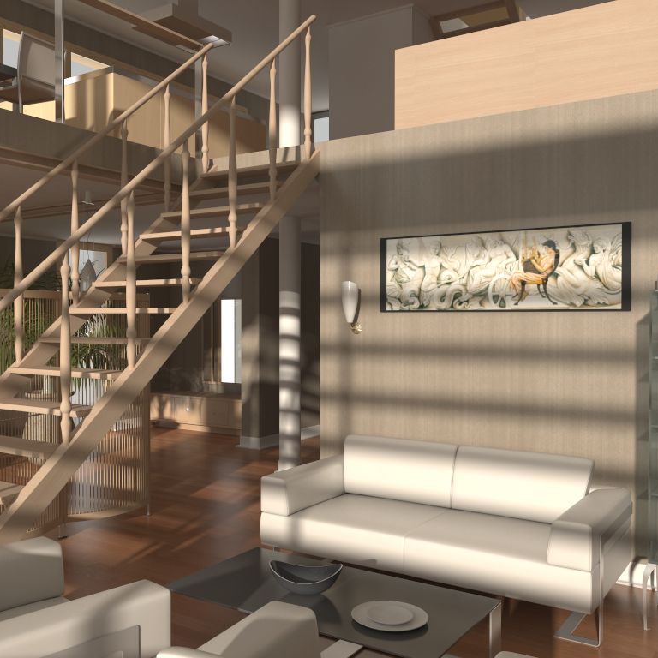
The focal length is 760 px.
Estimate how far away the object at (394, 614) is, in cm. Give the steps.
Opposite edges: (351, 616), (428, 616)
True span ≈ 29.7 cm
Span in the image = 428 - 351 = 77 px
Depth = focal length * true span / span in the image = 760 * 29.7 / 77 = 293.1 cm
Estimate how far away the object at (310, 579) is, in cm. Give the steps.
Opposite edges: (269, 565), (341, 569)
True span ≈ 30.8 cm
Span in the image = sqrt((341 - 269)^2 + (569 - 565)^2) = 72 px
Depth = focal length * true span / span in the image = 760 * 30.8 / 72 = 325.1 cm
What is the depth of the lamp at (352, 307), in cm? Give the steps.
Opposite edges: (349, 280), (352, 333)
True span ≈ 35.2 cm
Span in the image = sqrt((352 - 349)^2 + (333 - 280)^2) = 53 px
Depth = focal length * true span / span in the image = 760 * 35.2 / 53 = 504.8 cm
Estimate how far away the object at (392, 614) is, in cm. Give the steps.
Opposite edges: (366, 613), (412, 617)
True span ≈ 17.8 cm
Span in the image = sqrt((412 - 366)^2 + (617 - 613)^2) = 46 px
Depth = focal length * true span / span in the image = 760 * 17.8 / 46 = 294.1 cm
